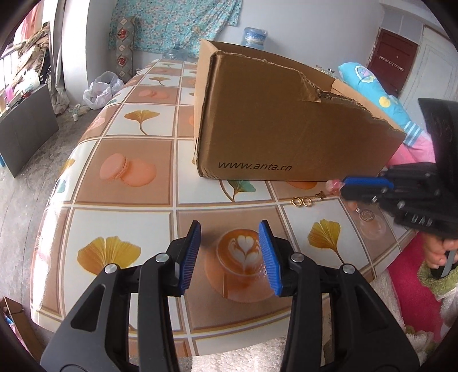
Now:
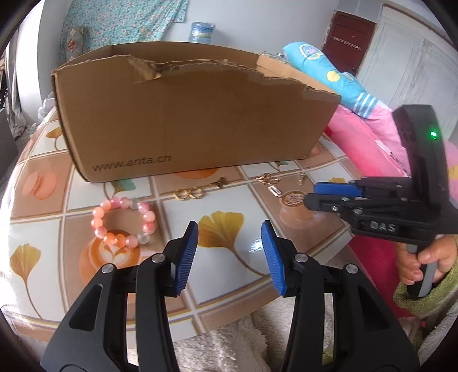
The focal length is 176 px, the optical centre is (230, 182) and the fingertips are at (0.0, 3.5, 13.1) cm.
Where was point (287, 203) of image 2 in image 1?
[363, 218]
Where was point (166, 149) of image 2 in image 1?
[292, 160]
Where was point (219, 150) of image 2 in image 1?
[324, 167]
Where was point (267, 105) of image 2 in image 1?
[366, 138]
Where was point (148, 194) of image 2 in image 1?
[269, 198]
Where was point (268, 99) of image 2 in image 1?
[368, 133]
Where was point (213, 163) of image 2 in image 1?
[315, 178]
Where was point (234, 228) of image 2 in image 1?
[335, 234]
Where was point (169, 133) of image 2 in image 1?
[301, 147]
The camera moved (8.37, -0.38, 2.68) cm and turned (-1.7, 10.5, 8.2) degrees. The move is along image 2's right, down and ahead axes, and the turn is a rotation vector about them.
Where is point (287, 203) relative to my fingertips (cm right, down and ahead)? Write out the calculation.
In image 1: (363, 218)
Lens distortion: too large to triangulate
Depth ≈ 18.4 cm
Right of the camera ≈ 6.2 cm
Down from the camera ≈ 2.4 cm
From the fingertips = (right, down, depth) - fingertips = (6.2, 2.4, 18.4) - (0.0, 3.5, 13.1) = (6.2, -1.1, 5.3) cm
Between the fingers? no
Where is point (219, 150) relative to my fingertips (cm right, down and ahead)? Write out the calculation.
In image 1: (324, 167)
Lens distortion: too large to triangulate
Depth ≈ 17.6 cm
Right of the camera = (x - centre x) × depth / focal length = (219 - 230) × 17.6 / 176 = -1.1 cm
Down from the camera = (y - centre y) × depth / focal length = (150 - 182) × 17.6 / 176 = -3.2 cm
From the fingertips = (right, down, depth) - fingertips = (-1.1, -3.2, 17.6) - (0.0, 3.5, 13.1) = (-1.1, -6.7, 4.5) cm
Between the fingers? no
